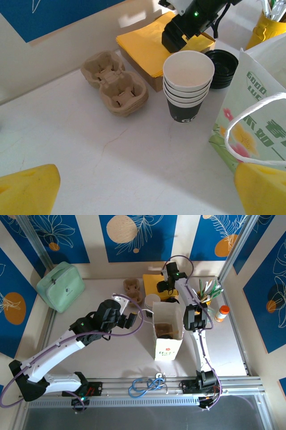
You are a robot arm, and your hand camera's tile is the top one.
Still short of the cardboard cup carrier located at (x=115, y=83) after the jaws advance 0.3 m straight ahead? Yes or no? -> Yes
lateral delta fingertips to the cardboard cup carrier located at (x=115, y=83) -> 7.4 cm to the left
